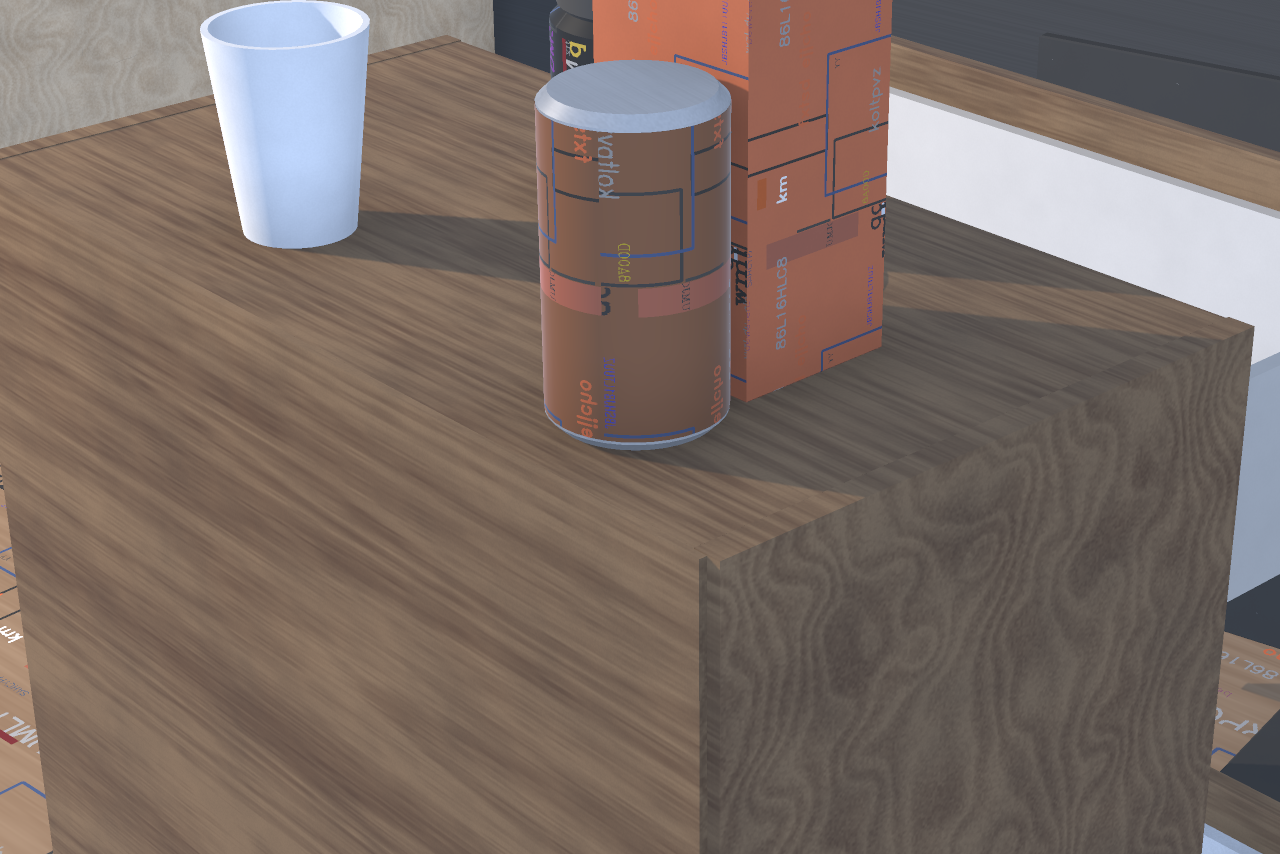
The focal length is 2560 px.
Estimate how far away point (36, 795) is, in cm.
146.9
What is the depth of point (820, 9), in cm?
87.8
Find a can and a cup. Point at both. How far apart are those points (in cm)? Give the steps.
Can: at (635, 252), depth: about 84.9 cm
Cup: at (291, 116), depth: about 102.7 cm
Offset across the image: about 15.4 cm
Depth offset = 102.7 - 84.9 = 17.8 cm
Straight-line distance = sqrt(offset across the image^2 + depth offset^2) = sqrt(15.4^2 + 17.8^2) = 23.5 cm
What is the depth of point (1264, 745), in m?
1.482
